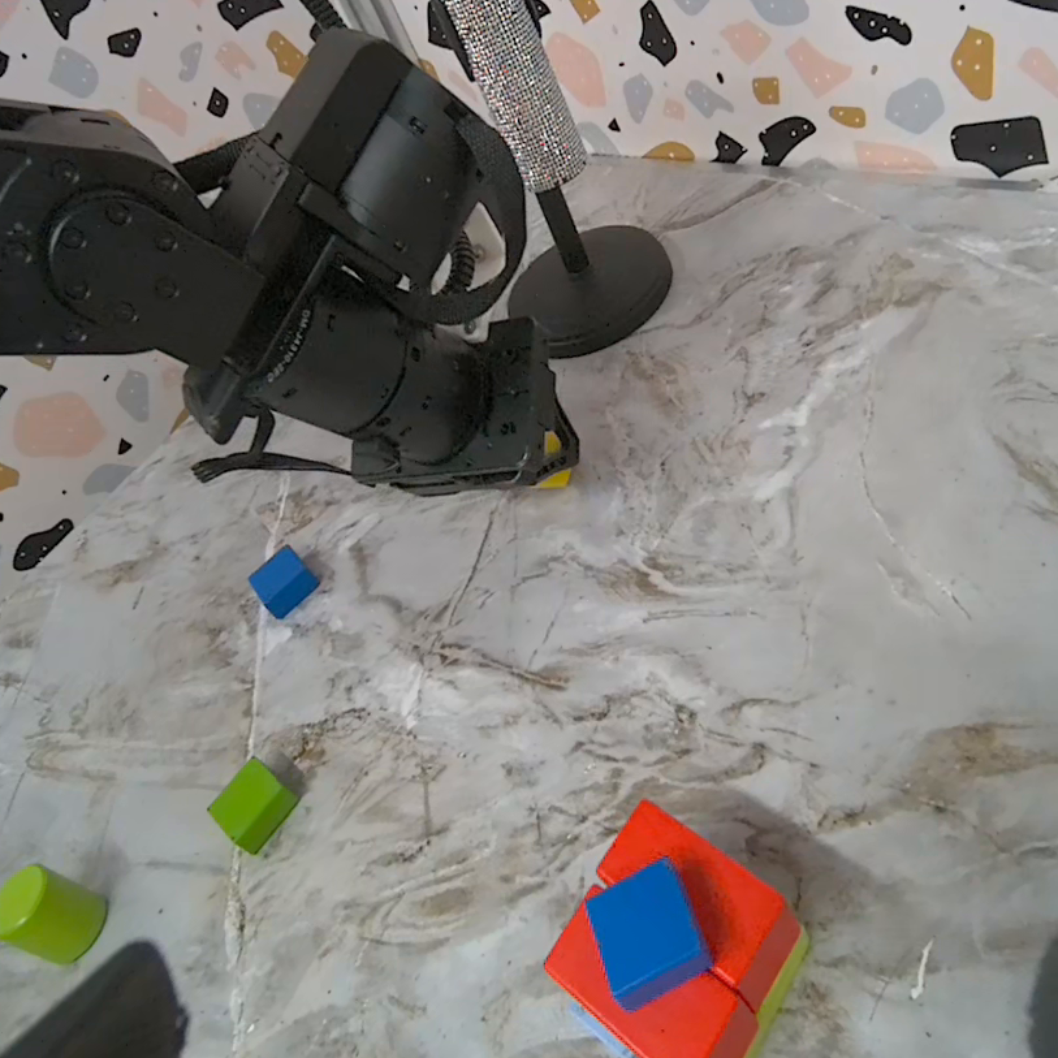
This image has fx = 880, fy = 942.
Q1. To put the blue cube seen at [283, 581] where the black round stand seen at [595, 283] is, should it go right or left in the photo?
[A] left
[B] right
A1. [B]

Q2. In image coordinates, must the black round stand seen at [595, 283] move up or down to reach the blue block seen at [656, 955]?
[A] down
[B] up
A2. [A]

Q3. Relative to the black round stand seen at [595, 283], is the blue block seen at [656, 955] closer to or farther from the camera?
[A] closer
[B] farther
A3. [A]

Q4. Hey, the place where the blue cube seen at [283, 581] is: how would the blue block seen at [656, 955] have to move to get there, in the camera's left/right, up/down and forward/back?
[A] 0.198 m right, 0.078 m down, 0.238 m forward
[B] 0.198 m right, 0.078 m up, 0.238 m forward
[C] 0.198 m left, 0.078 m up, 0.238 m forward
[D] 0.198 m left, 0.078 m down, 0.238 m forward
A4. [C]

